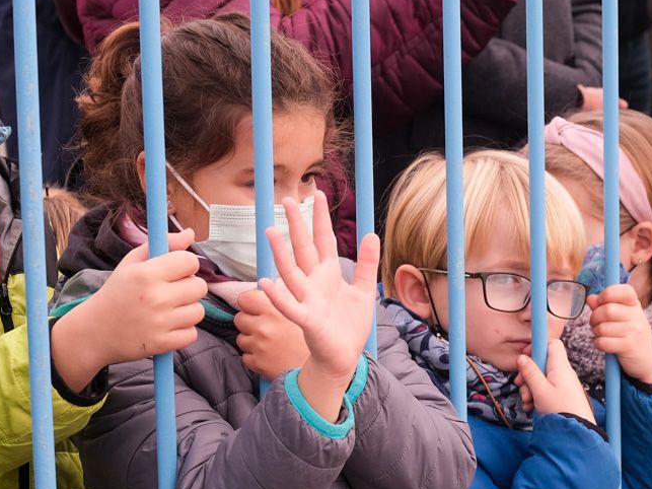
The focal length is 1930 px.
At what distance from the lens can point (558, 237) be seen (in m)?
2.41

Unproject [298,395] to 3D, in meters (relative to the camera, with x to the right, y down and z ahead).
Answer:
(-0.03, 0.15, 1.95)

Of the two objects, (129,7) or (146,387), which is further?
(129,7)

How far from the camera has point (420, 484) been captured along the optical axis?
83.2 inches

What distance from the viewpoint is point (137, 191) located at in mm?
2160

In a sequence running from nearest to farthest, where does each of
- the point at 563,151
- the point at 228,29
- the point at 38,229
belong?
the point at 38,229 < the point at 228,29 < the point at 563,151

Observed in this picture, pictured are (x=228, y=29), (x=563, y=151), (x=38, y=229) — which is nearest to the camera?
(x=38, y=229)

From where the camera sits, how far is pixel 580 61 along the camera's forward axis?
3704mm

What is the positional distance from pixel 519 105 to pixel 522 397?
1.13m

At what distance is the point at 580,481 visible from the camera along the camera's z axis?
2.27 meters

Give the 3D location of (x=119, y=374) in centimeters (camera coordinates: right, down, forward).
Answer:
(-22, 14, 208)

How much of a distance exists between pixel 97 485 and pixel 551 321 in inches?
24.2

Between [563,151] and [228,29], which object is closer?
[228,29]

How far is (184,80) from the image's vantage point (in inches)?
85.1

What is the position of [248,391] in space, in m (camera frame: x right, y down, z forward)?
(-0.08, 0.16, 2.14)

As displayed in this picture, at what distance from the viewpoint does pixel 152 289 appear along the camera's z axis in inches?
74.5

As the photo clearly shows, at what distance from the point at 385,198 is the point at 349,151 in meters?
0.52

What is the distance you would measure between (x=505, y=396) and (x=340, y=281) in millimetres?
487

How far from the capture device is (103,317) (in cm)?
191

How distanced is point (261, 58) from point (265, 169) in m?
0.12

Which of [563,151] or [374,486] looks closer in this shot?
[374,486]

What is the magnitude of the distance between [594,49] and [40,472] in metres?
2.08

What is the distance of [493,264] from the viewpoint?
2.41 meters
